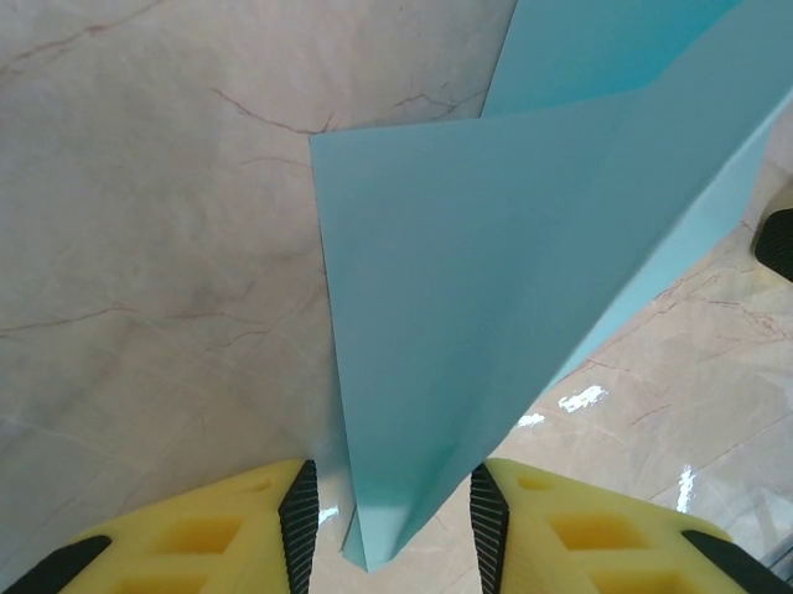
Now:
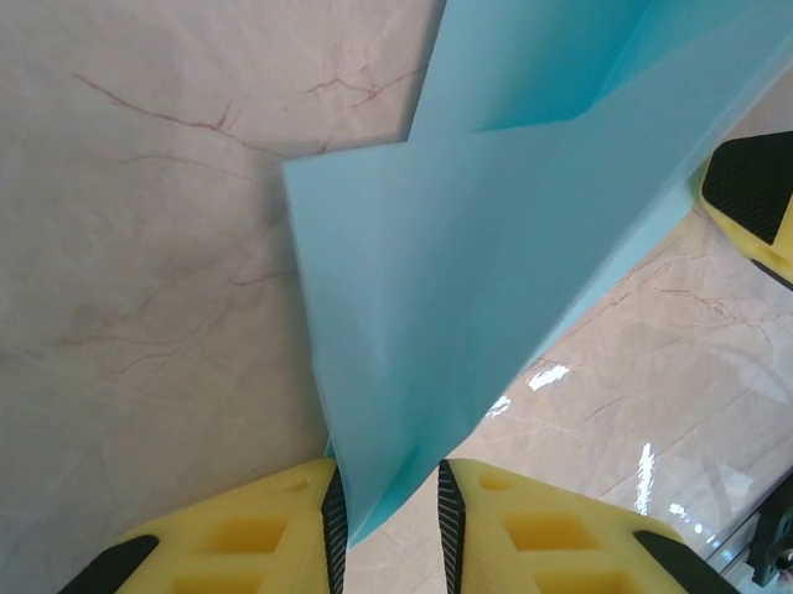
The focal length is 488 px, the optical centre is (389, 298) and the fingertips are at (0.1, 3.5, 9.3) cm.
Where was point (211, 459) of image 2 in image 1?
[292, 431]
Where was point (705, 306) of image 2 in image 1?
[754, 320]
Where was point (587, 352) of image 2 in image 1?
[635, 357]
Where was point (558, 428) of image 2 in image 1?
[603, 431]
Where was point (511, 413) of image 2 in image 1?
[559, 412]
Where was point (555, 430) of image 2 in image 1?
[601, 432]
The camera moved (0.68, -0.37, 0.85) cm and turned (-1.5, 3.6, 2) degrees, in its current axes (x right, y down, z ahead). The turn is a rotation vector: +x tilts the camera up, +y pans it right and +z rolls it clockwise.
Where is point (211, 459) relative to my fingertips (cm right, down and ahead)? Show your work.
Match in image 1: (292, 431)
Lens distortion: small
Without the rotation = (292, 431) rotated by (1.5, -3.6, -2) degrees = (265, 423)
Disparity in x = 265 - 211 = 54 px
Pixels from centre = 265 - 389 = -124 px
Depth = (focal length × move right - pixels from centre × move ahead) / disparity = (488 × 0.68 - (-124) × 0.85) / 54 = (331.84 - (-105.4)) / 54 = 437.24 / 54 = 8.1 cm
Right of the camera = (x - centre x) × depth / focal length = (211 - 389) × 8.1 / 488 = -3.0 cm
Down from the camera = (y - centre y) × depth / focal length = (459 - 298) × 8.1 / 488 = 2.7 cm
Offset = (right, down, depth) - fingertips = (-3.0, 2.7, 8.1) - (0.1, 3.5, 9.3) = (-3.1, -0.8, -1.2) cm
Is that point where the fingertips would close? maybe
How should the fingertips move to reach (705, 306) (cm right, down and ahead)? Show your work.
Match in image 1: (754, 320)
Lens distortion: small
Without the rotation = (754, 320) rotated by (1.5, -3.6, -2) degrees = (708, 295)
Disparity in y = 295 - 306 = -11 px
Pixels from centre = 295 - 298 = -3 px
Depth = (focal length × move down - pixels from centre × move ahead) / disparity = (488 × (-0.37) - (-3) × 0.85) / (-11) = (-180.56 - (-2.55)) / (-11) = -178.01 / (-11) = 16.2 cm
Right of the camera = (x - centre x) × depth / focal length = (705 - 389) × 16.2 / 488 = 10.5 cm
Down from the camera = (y - centre y) × depth / focal length = (306 - 298) × 16.2 / 488 = 0.3 cm
Offset = (right, down, depth) - fingertips = (10.5, 0.3, 16.2) - (0.1, 3.5, 9.3) = (10.4, -3.2, 6.9) cm
Is that point where the fingertips would close? no
